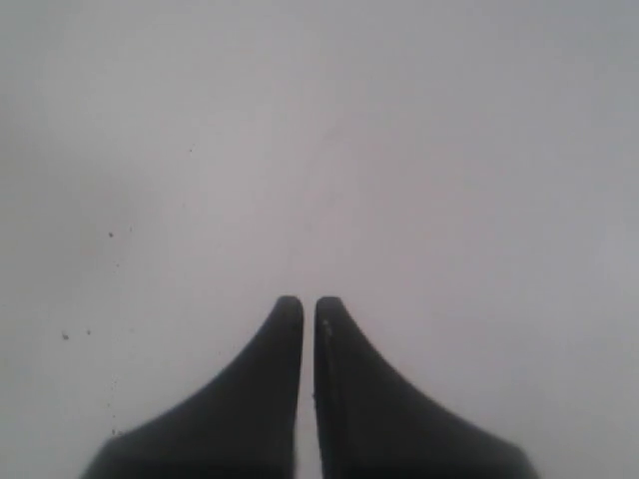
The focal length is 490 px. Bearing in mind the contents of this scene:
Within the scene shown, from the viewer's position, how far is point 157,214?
2.050 ft

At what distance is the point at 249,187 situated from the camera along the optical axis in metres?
0.620

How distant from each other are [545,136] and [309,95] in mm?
295

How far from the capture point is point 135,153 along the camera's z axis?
24.98 inches

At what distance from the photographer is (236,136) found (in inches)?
24.72

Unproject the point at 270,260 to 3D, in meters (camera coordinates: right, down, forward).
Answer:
(-0.059, 0.054, 0.609)

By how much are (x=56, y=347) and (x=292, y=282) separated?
0.987ft

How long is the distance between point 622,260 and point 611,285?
32 mm

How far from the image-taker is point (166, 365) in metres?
0.602

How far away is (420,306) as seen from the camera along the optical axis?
0.593 m

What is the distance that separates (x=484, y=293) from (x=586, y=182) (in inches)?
7.12

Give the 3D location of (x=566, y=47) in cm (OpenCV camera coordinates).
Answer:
(30.7, -20.9, 61.2)

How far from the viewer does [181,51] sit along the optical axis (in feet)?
2.111

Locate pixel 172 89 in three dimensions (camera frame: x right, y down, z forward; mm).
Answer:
(-188, -166, 639)

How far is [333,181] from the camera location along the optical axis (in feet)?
2.014

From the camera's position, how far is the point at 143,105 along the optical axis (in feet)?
2.099

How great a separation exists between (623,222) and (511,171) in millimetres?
140
